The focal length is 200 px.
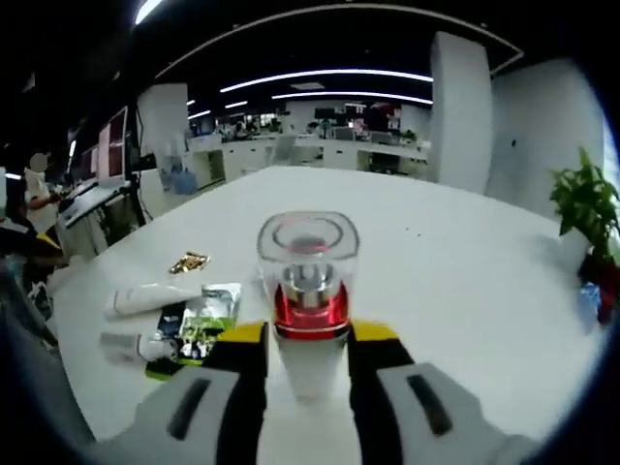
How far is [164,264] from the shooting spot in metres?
0.312

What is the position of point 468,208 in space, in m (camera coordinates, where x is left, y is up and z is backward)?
(-0.569, 0.080, -0.553)

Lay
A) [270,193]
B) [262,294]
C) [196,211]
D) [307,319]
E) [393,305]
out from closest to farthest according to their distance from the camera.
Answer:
[307,319] → [393,305] → [262,294] → [196,211] → [270,193]

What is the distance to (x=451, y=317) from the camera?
0.205 metres

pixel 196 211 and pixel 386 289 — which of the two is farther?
pixel 196 211

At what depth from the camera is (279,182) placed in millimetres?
761

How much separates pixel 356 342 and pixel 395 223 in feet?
1.365

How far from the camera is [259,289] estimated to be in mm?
273

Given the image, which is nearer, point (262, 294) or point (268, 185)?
point (262, 294)

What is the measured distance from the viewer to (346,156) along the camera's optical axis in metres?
2.097

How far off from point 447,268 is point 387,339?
300 millimetres

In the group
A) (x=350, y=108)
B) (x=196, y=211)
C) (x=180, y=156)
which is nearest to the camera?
(x=196, y=211)

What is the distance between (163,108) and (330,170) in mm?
4430

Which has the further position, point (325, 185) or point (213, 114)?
point (213, 114)

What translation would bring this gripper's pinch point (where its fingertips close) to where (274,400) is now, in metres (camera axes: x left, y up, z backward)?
(0.042, -0.101, -0.010)

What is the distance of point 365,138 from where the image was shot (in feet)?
12.002

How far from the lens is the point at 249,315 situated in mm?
231

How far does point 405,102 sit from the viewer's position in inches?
153.92

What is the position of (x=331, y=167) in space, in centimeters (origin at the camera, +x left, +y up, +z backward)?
(-26.8, 72.5, -220.8)

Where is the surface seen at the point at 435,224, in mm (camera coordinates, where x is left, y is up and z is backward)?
(-323, 18, -443)

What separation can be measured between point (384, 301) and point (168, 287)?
0.299m

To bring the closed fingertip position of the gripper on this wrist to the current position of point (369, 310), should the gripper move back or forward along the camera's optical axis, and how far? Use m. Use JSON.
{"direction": "forward", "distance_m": 0.108}

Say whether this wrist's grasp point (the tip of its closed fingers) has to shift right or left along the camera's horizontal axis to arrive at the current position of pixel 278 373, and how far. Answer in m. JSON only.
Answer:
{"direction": "left", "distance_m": 0.041}

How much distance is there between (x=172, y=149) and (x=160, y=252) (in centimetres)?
398.0

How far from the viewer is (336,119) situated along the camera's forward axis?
4432 millimetres

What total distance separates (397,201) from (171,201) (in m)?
3.380

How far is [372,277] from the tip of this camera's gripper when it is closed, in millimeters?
185
